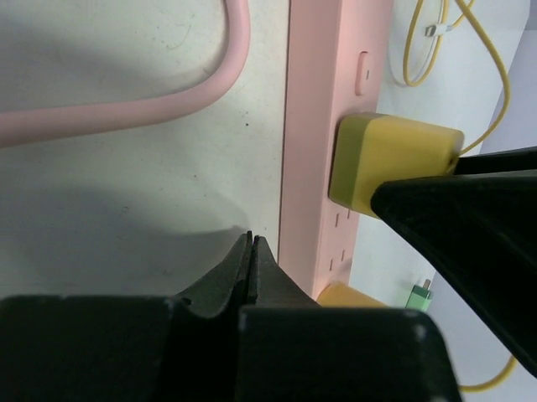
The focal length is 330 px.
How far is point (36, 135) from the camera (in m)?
0.078
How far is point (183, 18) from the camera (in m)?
0.102
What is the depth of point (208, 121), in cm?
12.2
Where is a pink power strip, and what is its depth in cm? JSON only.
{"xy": [338, 37], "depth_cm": 12.6}
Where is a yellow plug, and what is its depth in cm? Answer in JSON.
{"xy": [381, 148], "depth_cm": 13.4}
